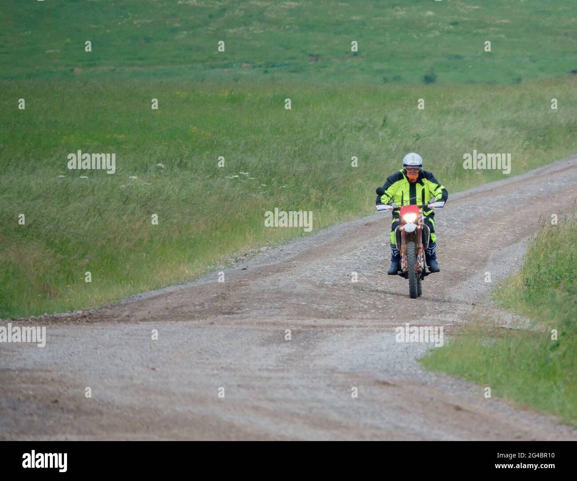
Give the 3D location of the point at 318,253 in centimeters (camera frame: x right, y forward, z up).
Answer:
(52, 1557, -23)

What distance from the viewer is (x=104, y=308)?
11.9 metres

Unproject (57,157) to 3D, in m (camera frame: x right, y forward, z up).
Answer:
(-5.68, 21.52, 2.04)

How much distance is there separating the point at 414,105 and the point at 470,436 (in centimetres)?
3035

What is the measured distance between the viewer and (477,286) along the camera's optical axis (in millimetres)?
13453

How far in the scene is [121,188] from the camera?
18219 millimetres

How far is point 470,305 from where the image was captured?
1209 centimetres

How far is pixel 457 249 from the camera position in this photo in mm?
16016

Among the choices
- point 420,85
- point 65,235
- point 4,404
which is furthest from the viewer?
point 420,85

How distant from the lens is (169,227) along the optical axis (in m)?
16.3

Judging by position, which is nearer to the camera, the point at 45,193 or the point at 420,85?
the point at 45,193

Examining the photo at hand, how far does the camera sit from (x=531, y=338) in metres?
8.84

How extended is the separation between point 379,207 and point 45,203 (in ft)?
23.1

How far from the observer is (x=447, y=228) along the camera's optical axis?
1747 cm

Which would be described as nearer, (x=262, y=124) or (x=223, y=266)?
(x=223, y=266)

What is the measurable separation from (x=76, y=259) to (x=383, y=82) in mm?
42811

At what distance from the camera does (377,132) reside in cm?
2820

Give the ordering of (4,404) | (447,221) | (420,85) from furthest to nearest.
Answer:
1. (420,85)
2. (447,221)
3. (4,404)

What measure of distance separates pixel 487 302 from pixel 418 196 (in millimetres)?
1804

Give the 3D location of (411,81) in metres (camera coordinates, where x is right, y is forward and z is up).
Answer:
(7.78, 55.50, 10.09)

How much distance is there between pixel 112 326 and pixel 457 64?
184 feet

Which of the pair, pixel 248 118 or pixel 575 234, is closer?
pixel 575 234
